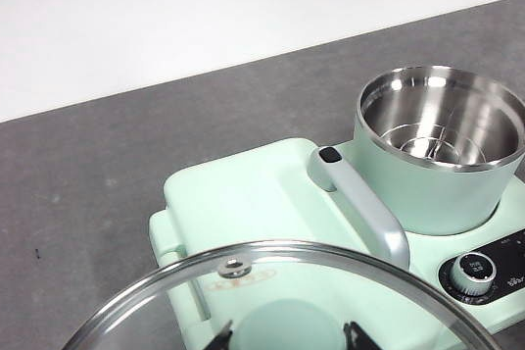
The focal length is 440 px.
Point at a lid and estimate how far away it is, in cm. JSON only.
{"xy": [269, 287], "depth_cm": 18.4}
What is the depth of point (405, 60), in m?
0.748
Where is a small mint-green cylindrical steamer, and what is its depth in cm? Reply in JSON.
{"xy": [444, 134], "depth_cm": 48.2}
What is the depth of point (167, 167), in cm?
58.1
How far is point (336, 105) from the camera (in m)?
0.664
